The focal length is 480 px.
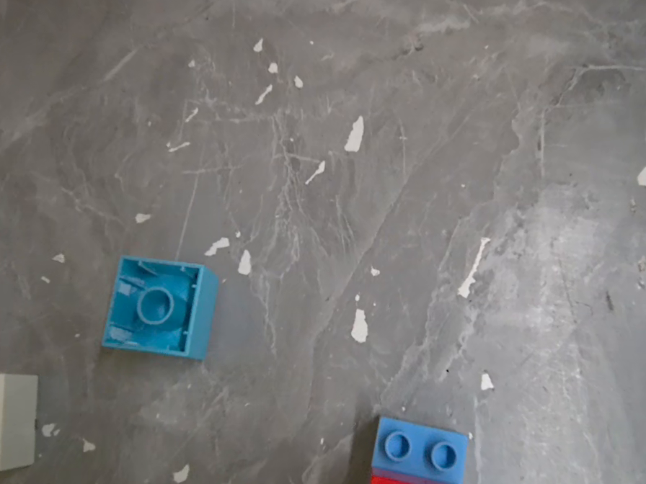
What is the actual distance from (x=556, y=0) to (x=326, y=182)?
0.136 metres

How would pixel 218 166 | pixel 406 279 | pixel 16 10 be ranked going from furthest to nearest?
1. pixel 16 10
2. pixel 218 166
3. pixel 406 279

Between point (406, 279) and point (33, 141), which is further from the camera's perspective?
point (33, 141)

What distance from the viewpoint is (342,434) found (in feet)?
0.592

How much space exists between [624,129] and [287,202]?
0.150 m

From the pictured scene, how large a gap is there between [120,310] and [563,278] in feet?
0.564

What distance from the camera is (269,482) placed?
17.8cm

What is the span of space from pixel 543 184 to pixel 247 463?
161 millimetres

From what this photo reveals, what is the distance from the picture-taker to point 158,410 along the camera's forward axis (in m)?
0.189

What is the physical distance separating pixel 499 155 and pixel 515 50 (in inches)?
1.96

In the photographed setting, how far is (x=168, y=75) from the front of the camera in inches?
9.12

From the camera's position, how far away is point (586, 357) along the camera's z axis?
0.181 m

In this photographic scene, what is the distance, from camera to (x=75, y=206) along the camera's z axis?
217 millimetres

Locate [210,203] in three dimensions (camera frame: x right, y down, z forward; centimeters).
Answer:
(-4.7, -1.5, 21.2)

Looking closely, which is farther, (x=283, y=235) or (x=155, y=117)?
(x=155, y=117)

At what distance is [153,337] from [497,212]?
0.473 ft

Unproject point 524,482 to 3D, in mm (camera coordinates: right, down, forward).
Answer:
(76, 85, 169)

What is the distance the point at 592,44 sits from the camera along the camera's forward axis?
22.0 centimetres

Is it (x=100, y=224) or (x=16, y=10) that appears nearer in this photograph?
(x=100, y=224)

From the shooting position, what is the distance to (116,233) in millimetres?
212

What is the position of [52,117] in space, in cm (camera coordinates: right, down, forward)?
(-11.9, -5.0, 23.0)

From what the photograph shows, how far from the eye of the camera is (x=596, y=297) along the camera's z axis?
18.7cm

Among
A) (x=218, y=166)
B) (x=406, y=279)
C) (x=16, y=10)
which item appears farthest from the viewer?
(x=16, y=10)
